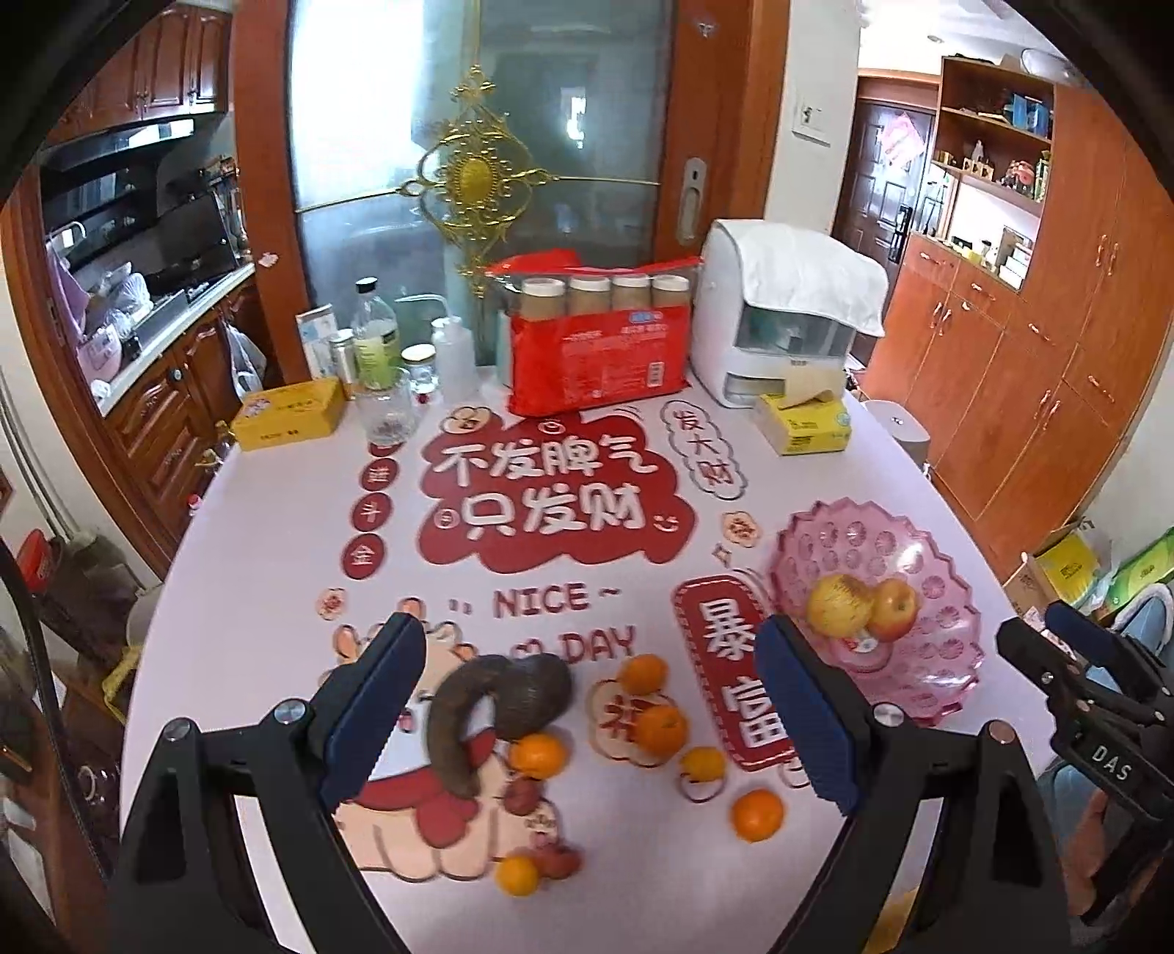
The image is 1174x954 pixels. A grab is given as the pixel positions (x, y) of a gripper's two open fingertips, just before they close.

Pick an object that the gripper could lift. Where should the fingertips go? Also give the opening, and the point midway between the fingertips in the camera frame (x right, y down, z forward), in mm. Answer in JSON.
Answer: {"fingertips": [[611, 668], [671, 693]], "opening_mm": 58, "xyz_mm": [50, 162, 375]}

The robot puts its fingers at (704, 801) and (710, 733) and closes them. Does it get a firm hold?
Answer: Yes

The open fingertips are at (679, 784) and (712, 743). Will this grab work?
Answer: Yes

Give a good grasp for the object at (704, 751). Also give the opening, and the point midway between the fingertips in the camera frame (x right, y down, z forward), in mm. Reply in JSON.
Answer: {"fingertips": [[695, 791], [700, 741]], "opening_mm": 46, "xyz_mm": [95, 223, 320]}

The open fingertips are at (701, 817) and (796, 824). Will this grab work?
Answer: Yes

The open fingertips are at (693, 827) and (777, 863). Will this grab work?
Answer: No

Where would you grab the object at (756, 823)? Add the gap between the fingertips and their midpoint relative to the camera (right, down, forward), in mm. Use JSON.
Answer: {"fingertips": [[744, 782], [758, 852]], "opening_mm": 66, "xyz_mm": [137, 261, 283]}

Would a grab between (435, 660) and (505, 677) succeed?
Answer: No

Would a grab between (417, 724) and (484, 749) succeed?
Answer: Yes

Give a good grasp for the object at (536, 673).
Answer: [[473, 715], [581, 736]]

